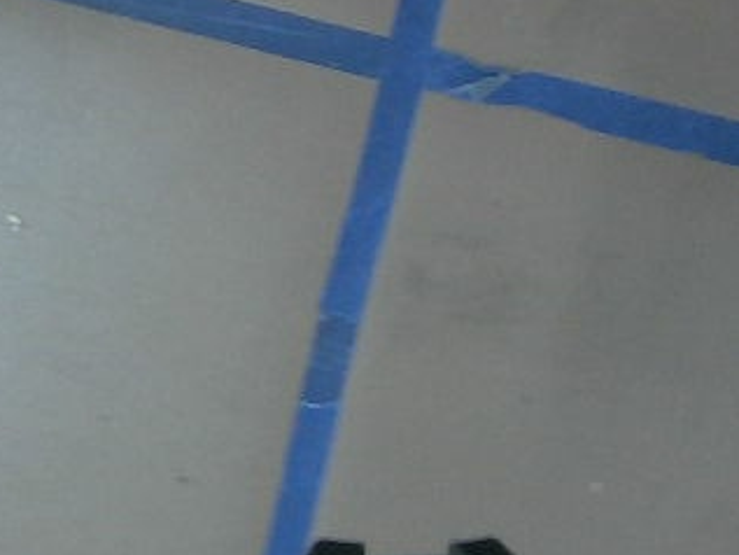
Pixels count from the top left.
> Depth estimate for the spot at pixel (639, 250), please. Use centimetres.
It's 25.6 cm away.
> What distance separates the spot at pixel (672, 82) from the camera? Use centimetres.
About 24.6 cm.
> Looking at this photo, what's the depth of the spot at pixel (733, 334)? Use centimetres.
26.1 cm.
